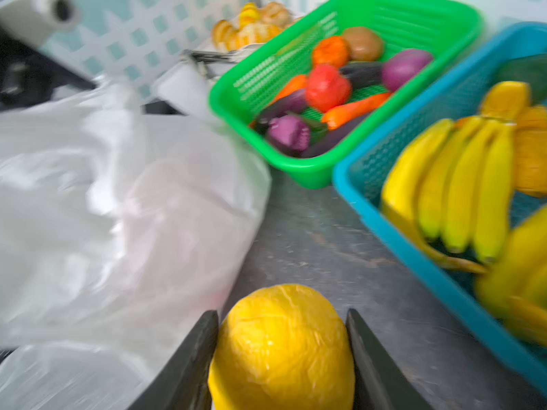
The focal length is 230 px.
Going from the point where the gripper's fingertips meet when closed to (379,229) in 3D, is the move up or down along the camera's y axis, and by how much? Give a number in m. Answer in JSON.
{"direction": "up", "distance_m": 0.026}

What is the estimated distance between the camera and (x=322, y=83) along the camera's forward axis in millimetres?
345

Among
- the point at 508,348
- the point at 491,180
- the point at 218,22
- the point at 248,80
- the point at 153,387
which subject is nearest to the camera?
the point at 153,387

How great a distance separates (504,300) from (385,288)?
10.8cm

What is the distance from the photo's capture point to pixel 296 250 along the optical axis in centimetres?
32.6

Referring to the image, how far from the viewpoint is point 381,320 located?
0.27 metres

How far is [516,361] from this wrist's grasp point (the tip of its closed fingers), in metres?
0.18

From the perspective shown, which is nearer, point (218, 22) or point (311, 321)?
point (311, 321)

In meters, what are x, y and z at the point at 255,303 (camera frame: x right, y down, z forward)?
(-0.006, 0.033, 0.084)

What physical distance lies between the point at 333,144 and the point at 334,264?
0.15m

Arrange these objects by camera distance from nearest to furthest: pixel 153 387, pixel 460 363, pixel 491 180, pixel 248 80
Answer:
pixel 153 387, pixel 460 363, pixel 491 180, pixel 248 80

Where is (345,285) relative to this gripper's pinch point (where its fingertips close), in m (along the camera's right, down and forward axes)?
(0.090, 0.049, 0.197)

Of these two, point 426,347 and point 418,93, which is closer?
point 426,347

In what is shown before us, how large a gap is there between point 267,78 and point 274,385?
44.5 cm

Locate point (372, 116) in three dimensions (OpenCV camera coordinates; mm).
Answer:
(116, -97, 260)

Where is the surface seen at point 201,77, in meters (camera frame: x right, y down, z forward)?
(-0.175, -0.293, 0.556)

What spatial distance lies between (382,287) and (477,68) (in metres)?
0.29

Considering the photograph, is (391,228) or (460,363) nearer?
(391,228)

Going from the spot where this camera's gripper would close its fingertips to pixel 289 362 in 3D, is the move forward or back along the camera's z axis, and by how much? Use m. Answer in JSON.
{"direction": "back", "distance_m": 0.025}

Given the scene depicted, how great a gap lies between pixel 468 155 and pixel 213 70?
534mm

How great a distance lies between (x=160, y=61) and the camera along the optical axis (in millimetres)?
600

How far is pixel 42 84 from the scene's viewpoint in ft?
0.70

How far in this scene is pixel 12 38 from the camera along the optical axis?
0.20 m

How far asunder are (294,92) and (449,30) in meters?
0.25

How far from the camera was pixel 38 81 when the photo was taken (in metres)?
0.21

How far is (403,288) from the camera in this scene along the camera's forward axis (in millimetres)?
277

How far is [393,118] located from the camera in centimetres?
25.8
